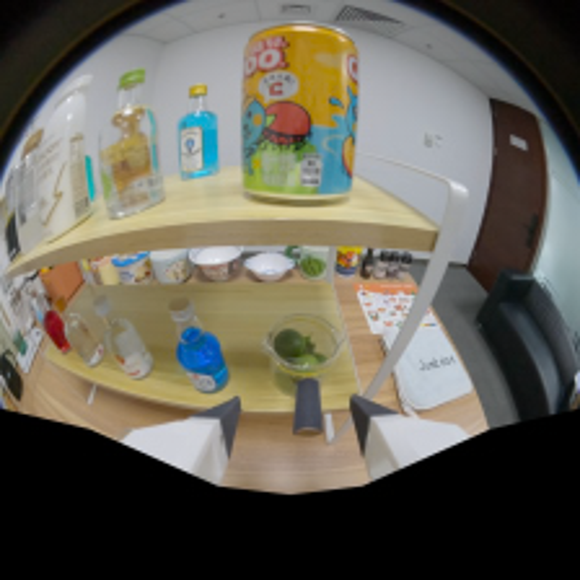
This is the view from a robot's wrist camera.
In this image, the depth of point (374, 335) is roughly 466 mm.
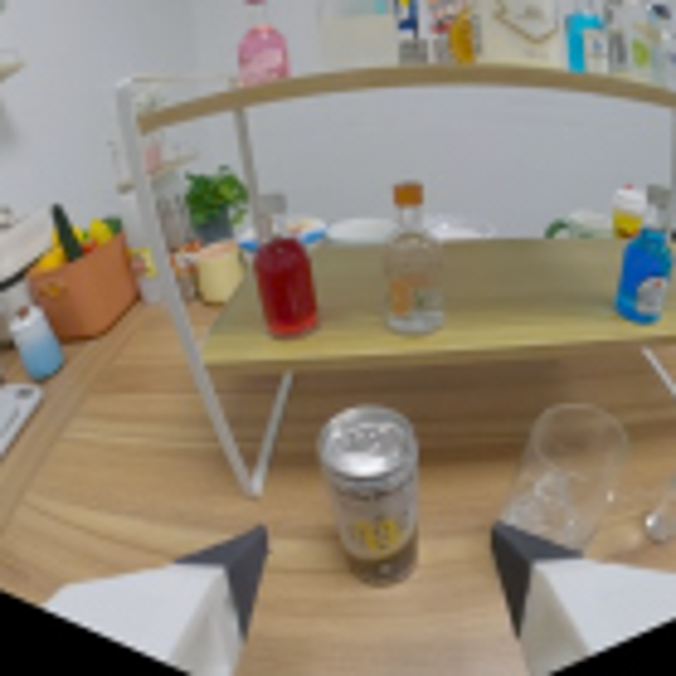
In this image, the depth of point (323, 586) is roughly 291 mm.
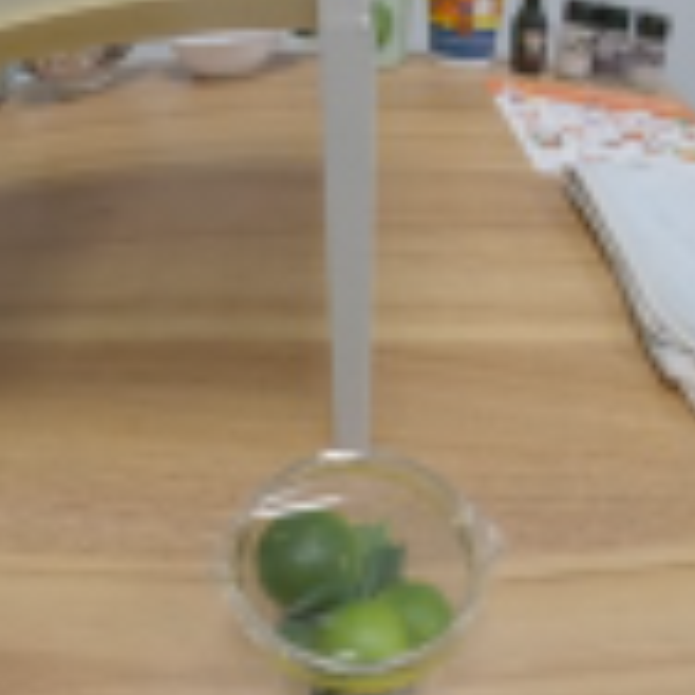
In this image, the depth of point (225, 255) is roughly 325 mm.
